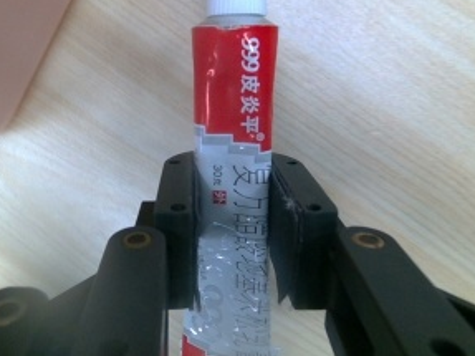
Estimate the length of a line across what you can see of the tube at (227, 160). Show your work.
Real span ≈ 1.9 cm
Endpoints: (195, 160), (270, 161)
Span in the image = sqrt((270 - 195)^2 + (161 - 160)^2) = 75 px
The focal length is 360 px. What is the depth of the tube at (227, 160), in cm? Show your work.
Depth = focal length * real span / span in the image = 360 * 1.9 / 75 = 9.1 cm
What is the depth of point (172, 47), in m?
0.119
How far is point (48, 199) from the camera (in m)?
0.140
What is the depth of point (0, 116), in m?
0.121
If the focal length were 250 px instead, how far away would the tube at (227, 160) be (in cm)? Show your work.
Depth = focal length * real span / span in the image = 250 * 1.9 / 75 = 6.3 cm
